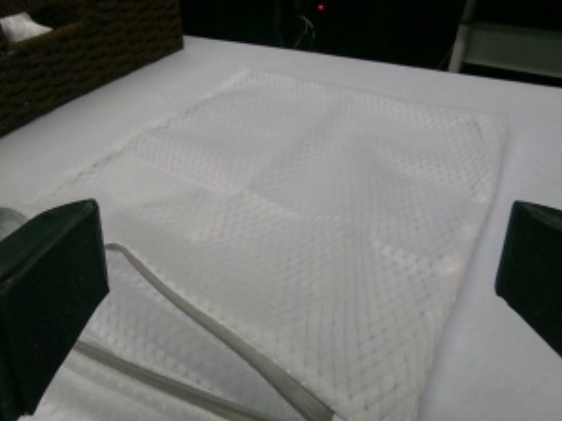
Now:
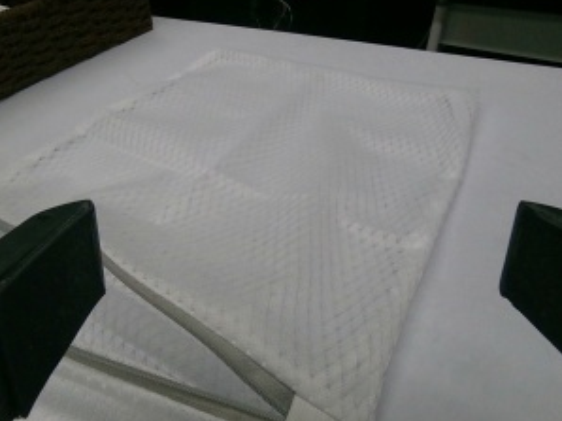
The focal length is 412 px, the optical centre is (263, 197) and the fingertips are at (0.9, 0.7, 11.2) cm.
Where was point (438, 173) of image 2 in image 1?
[468, 197]
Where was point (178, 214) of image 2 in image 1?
[214, 232]
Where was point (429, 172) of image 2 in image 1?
[459, 196]
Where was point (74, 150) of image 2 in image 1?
[112, 166]
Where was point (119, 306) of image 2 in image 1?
[160, 321]
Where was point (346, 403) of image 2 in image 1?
out of view
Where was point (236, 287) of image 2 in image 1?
[275, 307]
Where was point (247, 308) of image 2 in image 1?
[287, 328]
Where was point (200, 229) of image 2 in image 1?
[236, 247]
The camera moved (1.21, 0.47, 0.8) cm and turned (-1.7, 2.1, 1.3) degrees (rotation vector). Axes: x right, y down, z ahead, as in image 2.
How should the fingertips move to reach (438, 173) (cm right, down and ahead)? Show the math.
In image 1: (468, 197)
Lens distortion: small, but the point shifts too little to triangulate reliably
Depth by eye ≈ 26.9 cm
Right of the camera = (x − centre x) × depth ÷ focal length = (438 − 263) × 26.9 ÷ 412 = 11.4 cm
Down from the camera = (y − centre y) × depth ÷ focal length = (173 − 197) × 26.9 ÷ 412 = -1.6 cm
From the fingertips = (right, down, depth) − fingertips = (11.4, -1.6, 26.9) − (0.9, 0.7, 11.2) = (10.5, -2.3, 15.7) cm
Between the fingers? no
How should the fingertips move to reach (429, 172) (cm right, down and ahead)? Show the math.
In image 1: (459, 196)
Lens distortion: small, but the point shifts too little to triangulate reliably
Depth by eye ≈ 26.9 cm
Right of the camera = (x − centre x) × depth ÷ focal length = (429 − 263) × 26.9 ÷ 412 = 10.8 cm
Down from the camera = (y − centre y) × depth ÷ focal length = (172 − 197) × 26.9 ÷ 412 = -1.6 cm
From the fingertips = (right, down, depth) − fingertips = (10.8, -1.6, 26.9) − (0.9, 0.7, 11.2) = (9.9, -2.3, 15.7) cm
Between the fingers? no
